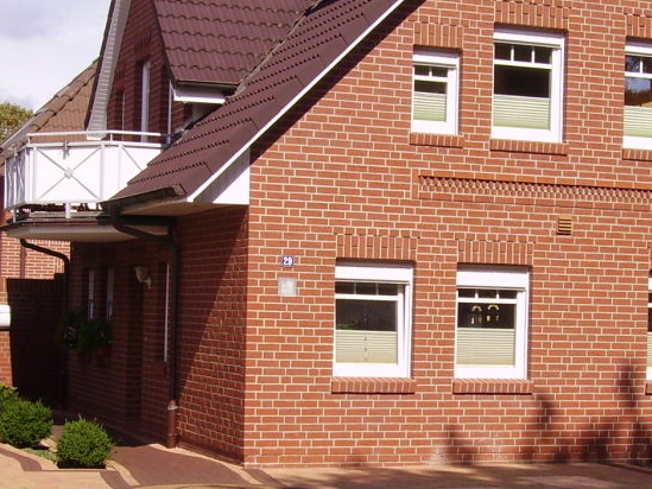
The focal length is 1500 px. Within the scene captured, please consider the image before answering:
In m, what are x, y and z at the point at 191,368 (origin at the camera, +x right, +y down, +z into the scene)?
(-1.65, 1.54, 18.79)

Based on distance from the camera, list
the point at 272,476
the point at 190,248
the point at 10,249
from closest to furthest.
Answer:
the point at 272,476, the point at 190,248, the point at 10,249

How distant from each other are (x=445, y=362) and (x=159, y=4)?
6.67m

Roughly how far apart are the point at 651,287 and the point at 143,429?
737 centimetres

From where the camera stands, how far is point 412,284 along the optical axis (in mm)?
17619

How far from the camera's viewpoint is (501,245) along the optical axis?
1795 cm

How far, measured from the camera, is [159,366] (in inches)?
810

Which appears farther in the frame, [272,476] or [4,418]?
[4,418]

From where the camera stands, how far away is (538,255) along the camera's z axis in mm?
18093

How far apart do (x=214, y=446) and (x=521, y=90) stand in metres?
5.71

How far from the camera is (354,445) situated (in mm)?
17222

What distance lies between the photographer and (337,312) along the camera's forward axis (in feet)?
57.1

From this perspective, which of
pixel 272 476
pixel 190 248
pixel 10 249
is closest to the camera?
pixel 272 476

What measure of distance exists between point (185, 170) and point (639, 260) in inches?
226

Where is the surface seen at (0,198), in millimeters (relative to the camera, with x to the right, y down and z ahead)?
(-8522, -1203, 40409)

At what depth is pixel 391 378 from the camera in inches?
686

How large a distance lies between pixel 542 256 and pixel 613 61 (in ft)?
8.75

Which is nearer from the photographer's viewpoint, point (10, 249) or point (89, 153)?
point (89, 153)

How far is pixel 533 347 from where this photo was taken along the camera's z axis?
1803 centimetres

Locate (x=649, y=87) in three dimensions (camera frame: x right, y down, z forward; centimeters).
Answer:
(414, -202, 1901)

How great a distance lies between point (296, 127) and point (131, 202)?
2.52 meters

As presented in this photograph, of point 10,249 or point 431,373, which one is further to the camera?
point 10,249

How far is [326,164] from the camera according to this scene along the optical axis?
56.6 ft
